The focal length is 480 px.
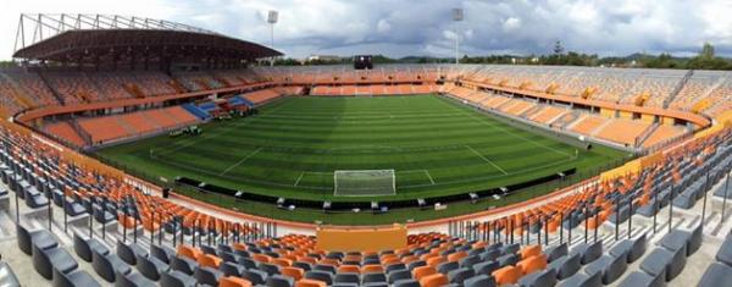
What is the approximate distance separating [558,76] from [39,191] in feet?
217

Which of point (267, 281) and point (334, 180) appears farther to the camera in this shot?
point (334, 180)

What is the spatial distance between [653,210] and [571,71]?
6110 centimetres

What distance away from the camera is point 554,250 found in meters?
10.5

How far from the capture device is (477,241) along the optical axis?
17812 millimetres

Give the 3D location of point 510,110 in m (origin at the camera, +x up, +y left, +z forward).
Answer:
(4.32, -18.98, 63.56)

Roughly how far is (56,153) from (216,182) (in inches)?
363

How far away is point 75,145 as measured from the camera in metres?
37.6

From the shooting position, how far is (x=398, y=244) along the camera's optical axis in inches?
713

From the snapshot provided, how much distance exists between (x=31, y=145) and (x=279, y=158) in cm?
1761

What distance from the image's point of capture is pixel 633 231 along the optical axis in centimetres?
1232

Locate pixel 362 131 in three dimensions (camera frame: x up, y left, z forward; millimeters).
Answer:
(1308, 327, 51906)

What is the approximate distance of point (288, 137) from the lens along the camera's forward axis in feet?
160

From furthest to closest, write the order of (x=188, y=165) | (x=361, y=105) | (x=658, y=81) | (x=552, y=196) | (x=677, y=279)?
1. (x=361, y=105)
2. (x=658, y=81)
3. (x=188, y=165)
4. (x=552, y=196)
5. (x=677, y=279)

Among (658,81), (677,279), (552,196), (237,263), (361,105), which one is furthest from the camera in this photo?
(361,105)

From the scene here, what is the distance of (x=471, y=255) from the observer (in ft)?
38.7

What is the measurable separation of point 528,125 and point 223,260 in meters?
48.8

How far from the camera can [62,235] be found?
1151cm

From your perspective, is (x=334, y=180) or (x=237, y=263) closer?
(x=237, y=263)

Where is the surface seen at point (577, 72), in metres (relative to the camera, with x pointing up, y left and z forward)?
(9.75, -29.18, 66.75)

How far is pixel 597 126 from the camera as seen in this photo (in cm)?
4847

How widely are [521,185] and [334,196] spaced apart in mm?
11648

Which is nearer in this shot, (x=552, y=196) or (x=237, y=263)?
(x=237, y=263)
